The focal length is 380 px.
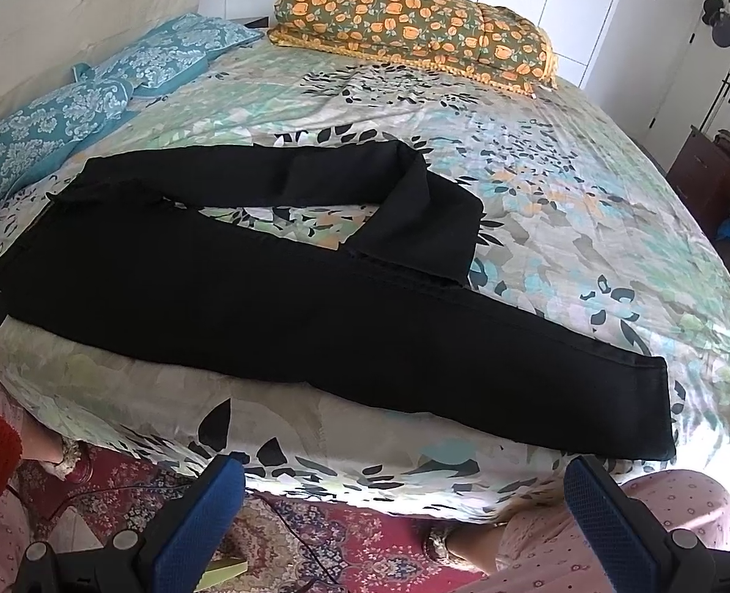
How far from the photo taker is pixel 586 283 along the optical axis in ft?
1.425

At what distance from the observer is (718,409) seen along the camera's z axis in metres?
0.300

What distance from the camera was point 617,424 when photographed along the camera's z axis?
290 millimetres

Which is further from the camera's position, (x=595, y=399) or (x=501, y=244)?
(x=501, y=244)

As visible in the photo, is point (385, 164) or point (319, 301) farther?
point (385, 164)

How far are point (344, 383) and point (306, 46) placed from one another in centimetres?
131.5

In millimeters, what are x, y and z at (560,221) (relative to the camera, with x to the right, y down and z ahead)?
(307, -129, 536)

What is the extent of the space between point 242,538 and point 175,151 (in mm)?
719

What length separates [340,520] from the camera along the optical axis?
60.4 cm

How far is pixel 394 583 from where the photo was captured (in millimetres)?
527

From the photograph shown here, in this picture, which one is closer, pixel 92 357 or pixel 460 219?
pixel 92 357

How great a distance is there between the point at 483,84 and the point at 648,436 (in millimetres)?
1101

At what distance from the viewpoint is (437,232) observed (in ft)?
1.367

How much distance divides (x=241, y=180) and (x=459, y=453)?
0.470 m

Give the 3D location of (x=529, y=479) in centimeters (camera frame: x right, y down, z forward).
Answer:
(14.4, 15.9, 28.0)

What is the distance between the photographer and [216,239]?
42.1cm

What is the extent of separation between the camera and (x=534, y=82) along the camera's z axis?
0.990m

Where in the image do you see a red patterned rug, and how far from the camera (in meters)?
(324, 534), 0.584 meters
